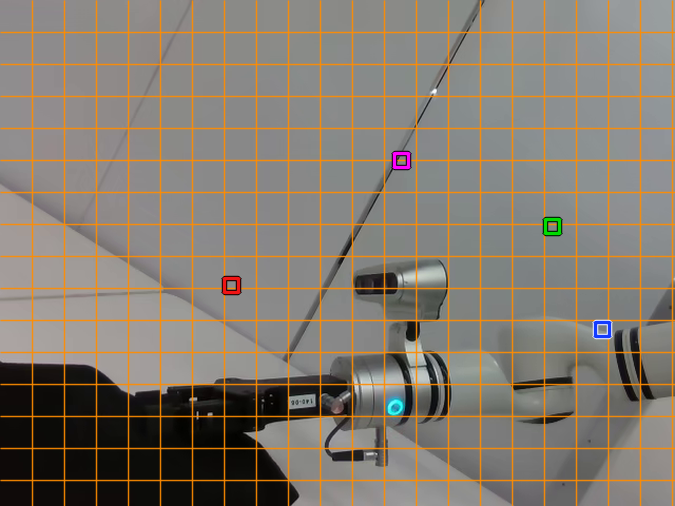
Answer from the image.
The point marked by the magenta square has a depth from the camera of 33in.
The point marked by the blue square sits 31in from the camera.
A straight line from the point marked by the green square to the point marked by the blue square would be 5in long.
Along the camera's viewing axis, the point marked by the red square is 35in out.
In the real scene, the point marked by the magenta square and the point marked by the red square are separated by 11in, point to point.
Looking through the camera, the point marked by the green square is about 31in away.
